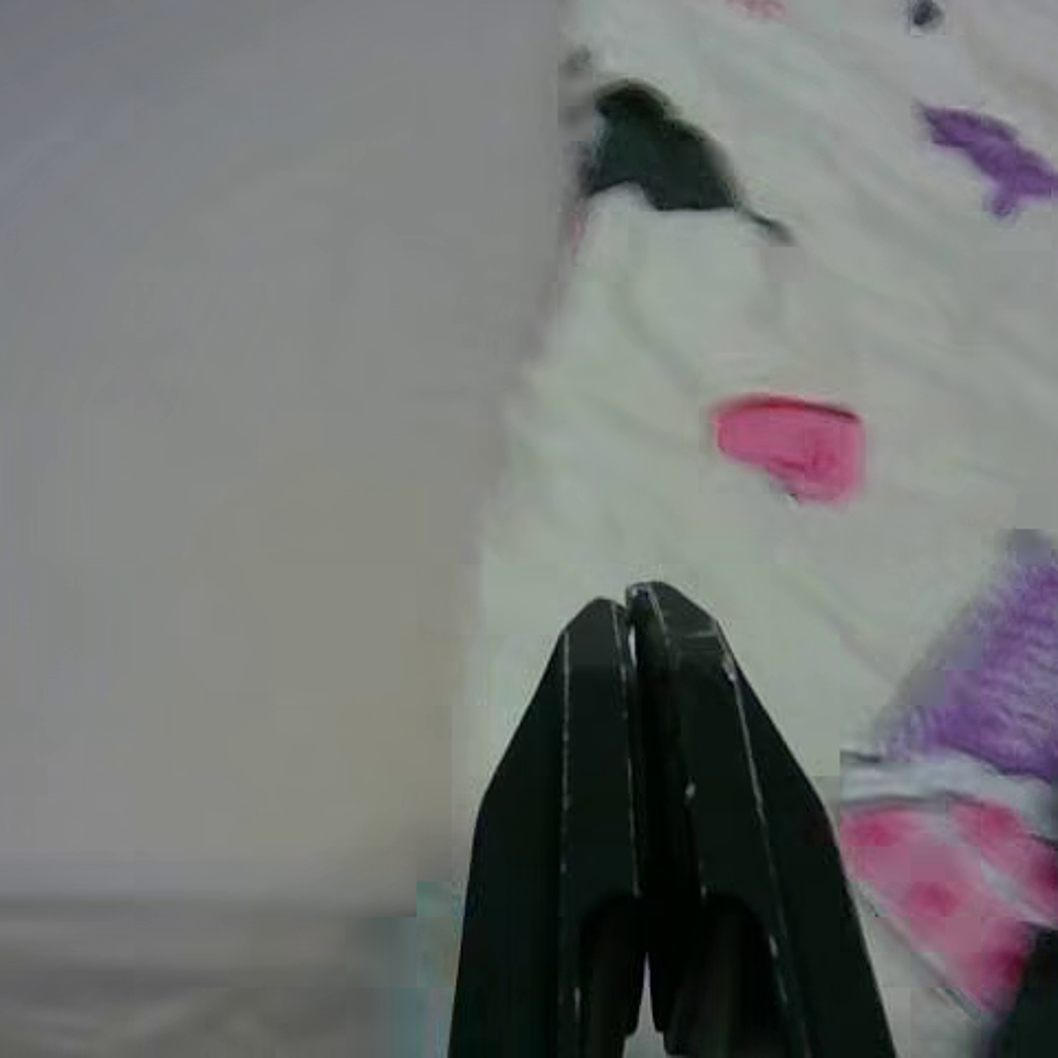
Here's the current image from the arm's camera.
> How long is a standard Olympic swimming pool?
A standard Olympic swimming pool is 50 metres long.
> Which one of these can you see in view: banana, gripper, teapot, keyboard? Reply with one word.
Gripper
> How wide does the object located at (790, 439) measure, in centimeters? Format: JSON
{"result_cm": 6.7}
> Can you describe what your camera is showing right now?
My closed black gripper points over a whitish cloth printed with black, pink and purple shapes. A plain grey surface fills the left side of the view. The picture is rather blurry.
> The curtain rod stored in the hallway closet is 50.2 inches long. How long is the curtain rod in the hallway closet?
50.2 inches
